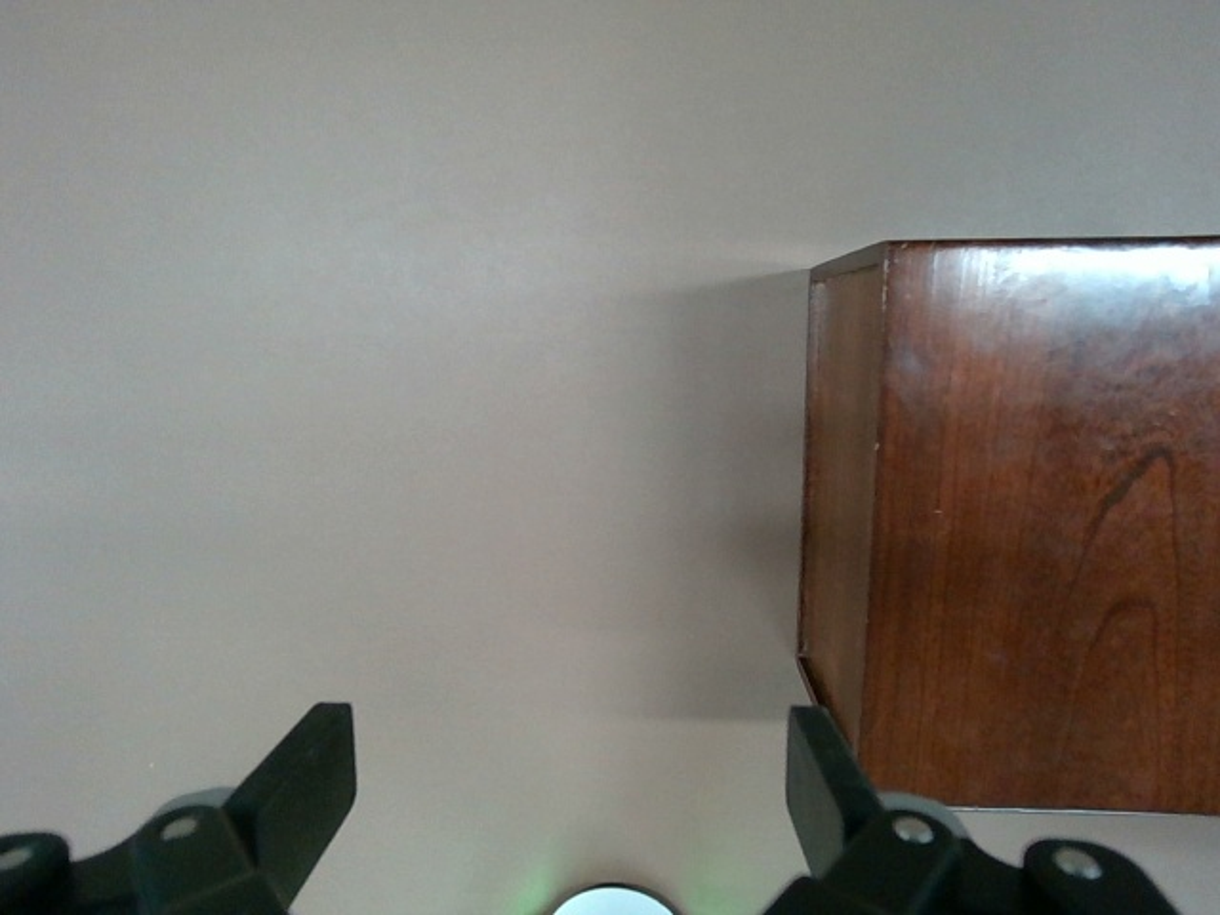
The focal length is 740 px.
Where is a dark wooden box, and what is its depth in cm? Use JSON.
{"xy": [1011, 551], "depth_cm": 42.6}
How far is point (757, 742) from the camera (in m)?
0.687
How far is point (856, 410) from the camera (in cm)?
46.5
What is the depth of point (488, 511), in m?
0.664
